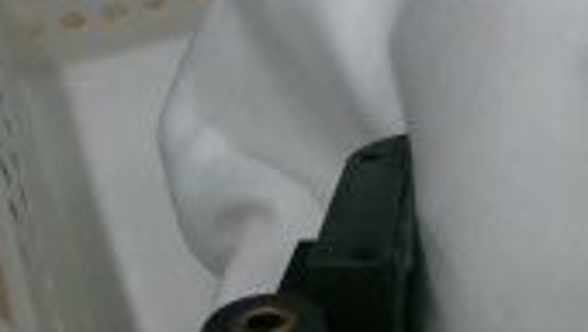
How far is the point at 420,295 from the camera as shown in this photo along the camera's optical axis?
0.083 metres

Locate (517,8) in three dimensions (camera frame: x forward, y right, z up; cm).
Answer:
(8.5, 2.6, 1.9)

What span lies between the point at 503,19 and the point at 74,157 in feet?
0.784

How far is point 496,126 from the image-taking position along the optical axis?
0.081 m

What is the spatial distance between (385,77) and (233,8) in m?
0.040

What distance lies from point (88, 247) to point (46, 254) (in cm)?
2.0

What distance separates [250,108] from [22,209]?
14.8cm

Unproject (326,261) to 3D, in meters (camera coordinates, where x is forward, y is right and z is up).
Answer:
(0.072, 0.003, -0.009)

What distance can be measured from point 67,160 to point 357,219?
23.7 cm

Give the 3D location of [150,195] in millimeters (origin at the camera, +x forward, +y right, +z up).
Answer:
(291, -50, -10)

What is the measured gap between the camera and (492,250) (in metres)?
0.077

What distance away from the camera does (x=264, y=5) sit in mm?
126

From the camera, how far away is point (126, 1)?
0.312m

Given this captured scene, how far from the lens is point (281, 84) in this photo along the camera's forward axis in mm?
125

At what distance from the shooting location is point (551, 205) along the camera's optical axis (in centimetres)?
7.6

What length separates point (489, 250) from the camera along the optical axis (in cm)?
7.7

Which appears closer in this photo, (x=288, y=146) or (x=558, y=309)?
(x=558, y=309)

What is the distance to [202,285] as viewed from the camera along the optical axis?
271mm

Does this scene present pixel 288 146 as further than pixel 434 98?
Yes
